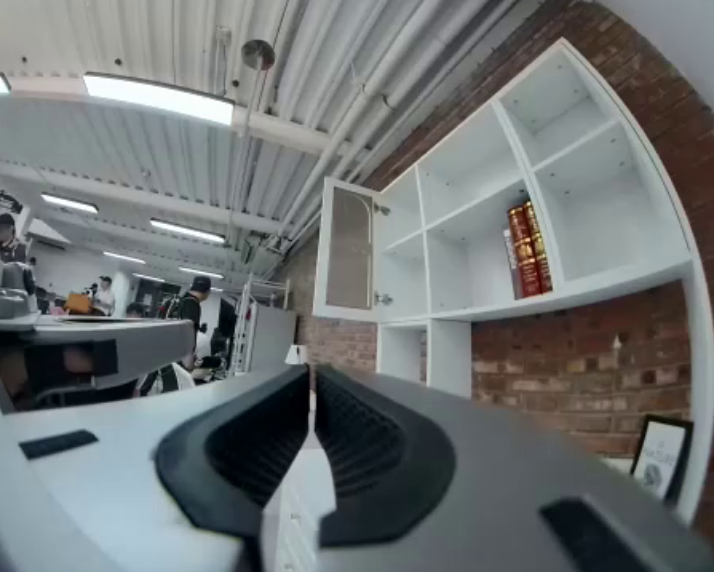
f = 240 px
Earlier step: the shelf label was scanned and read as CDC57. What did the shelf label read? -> The shelf label read CDC57.
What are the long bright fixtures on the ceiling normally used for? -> They are used to light the room.
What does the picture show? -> A wide-angle view from a gripper shows a white shelving unit against a brick wall, with a few books on it and people working in a large room on the left.
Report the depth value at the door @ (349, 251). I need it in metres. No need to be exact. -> 1.0
